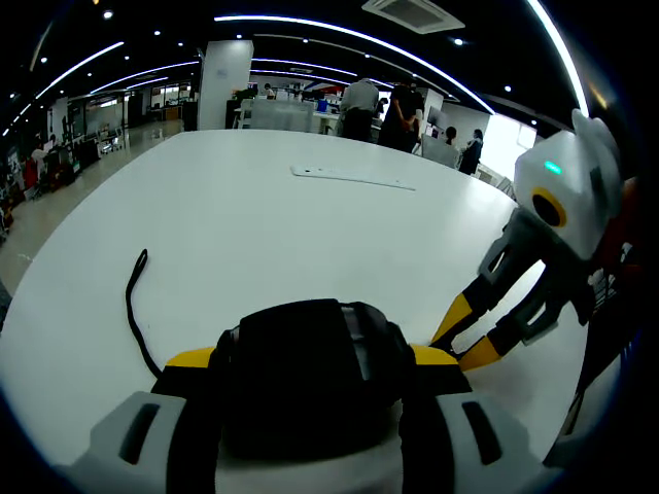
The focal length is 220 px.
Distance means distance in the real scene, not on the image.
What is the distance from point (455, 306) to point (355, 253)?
4.70 inches

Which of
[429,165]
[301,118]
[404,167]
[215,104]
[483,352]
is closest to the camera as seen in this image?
[483,352]

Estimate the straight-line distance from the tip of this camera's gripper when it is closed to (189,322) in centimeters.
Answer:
10.1

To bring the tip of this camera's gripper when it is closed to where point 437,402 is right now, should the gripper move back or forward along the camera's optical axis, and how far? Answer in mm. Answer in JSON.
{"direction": "back", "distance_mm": 59}

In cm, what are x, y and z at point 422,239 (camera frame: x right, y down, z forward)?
(14.6, -1.8, 29.2)

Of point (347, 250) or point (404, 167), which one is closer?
point (347, 250)

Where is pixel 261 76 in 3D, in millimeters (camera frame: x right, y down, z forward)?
(-1795, -5184, 4733)

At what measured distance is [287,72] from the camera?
4755 mm

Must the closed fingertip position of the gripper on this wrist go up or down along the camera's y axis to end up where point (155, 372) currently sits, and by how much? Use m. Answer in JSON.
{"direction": "down", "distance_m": 0.018}

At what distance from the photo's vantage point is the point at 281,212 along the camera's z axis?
0.892 ft

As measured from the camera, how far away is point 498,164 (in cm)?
385.0

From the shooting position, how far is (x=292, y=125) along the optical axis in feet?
4.398

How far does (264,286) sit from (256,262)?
0.098 feet

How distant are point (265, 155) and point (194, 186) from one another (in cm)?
22.8

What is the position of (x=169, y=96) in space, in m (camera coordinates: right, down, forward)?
(-3.782, -3.859, 3.340)

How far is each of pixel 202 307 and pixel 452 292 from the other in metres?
0.247

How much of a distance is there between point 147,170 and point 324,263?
44.0 cm

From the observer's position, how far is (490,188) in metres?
1.078

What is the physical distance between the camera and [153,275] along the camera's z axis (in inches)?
6.03

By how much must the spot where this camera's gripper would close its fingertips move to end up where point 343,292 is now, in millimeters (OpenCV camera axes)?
(15, -23, 70)

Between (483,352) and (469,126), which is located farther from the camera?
(469,126)

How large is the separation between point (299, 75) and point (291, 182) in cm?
688.4

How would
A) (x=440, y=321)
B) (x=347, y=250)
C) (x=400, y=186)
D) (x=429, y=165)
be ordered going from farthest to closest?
1. (x=429, y=165)
2. (x=400, y=186)
3. (x=347, y=250)
4. (x=440, y=321)

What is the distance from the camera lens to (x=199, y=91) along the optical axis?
134.29 inches

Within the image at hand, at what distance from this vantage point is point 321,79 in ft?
16.283

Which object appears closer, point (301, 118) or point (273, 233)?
point (273, 233)

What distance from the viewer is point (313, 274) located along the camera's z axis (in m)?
0.198
